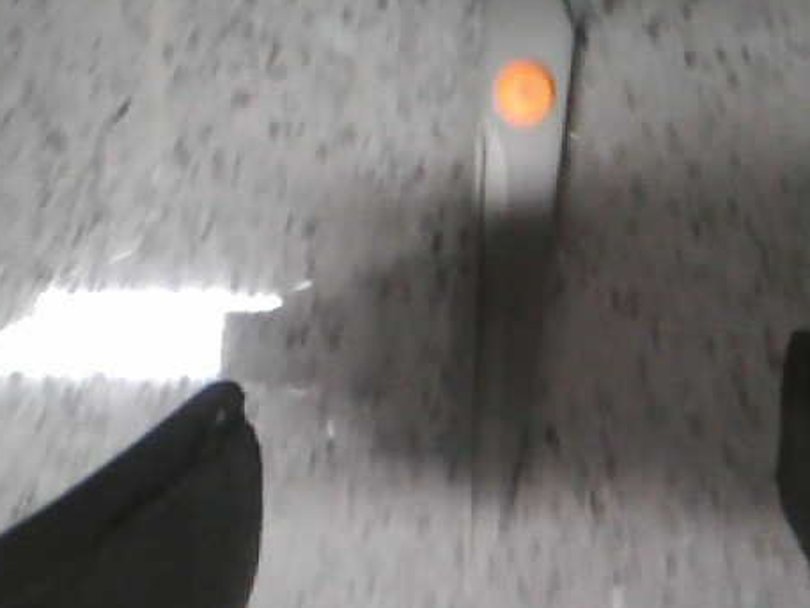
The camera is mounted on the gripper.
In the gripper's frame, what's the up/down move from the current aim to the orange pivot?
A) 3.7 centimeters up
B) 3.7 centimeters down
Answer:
A
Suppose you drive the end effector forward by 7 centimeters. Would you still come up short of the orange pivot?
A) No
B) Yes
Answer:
A
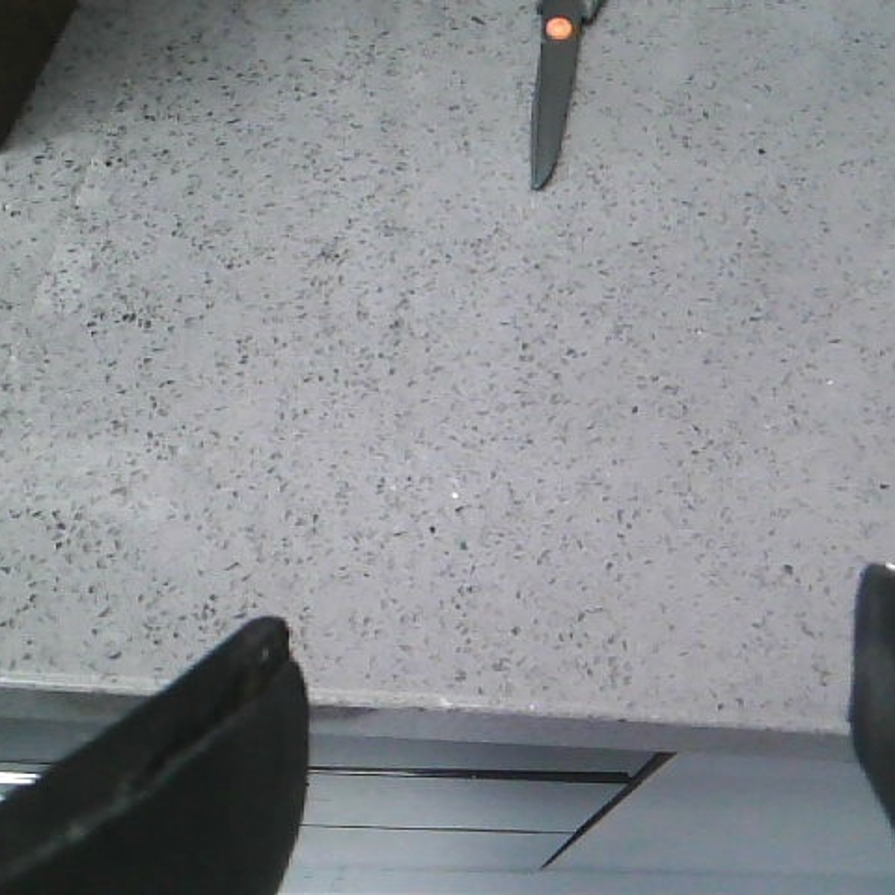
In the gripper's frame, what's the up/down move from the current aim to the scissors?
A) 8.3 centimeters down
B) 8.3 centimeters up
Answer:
B
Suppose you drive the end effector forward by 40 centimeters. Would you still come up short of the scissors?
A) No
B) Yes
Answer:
A
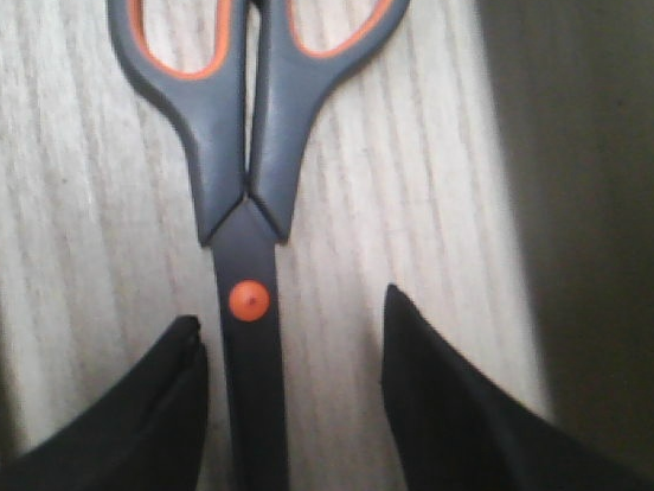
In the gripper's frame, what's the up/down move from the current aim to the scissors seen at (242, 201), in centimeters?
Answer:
1.9 centimeters up
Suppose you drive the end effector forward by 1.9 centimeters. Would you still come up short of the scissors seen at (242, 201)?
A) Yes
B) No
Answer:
A
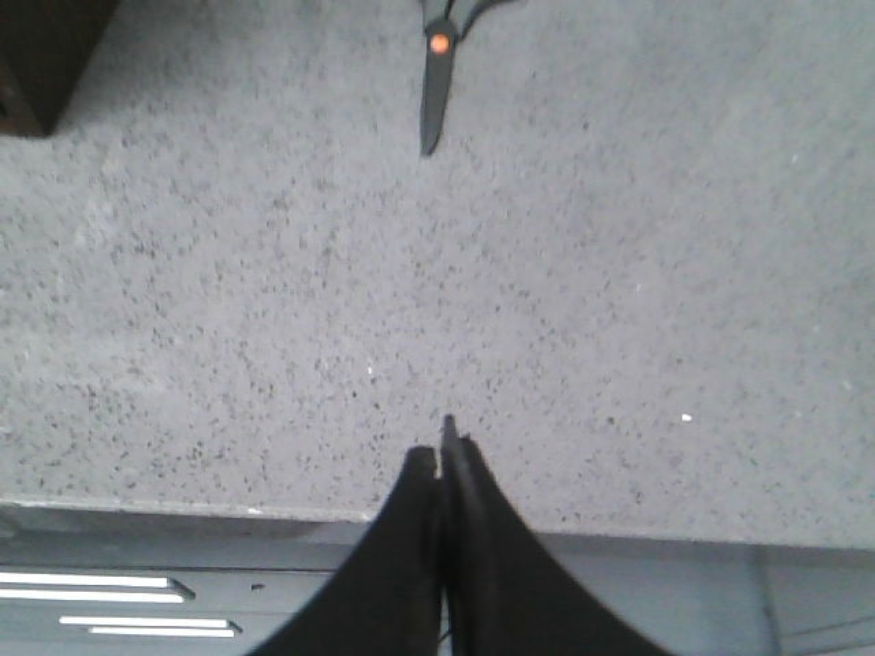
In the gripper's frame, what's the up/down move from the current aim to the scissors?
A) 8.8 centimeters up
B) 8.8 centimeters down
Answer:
A
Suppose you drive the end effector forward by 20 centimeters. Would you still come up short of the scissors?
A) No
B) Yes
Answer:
B
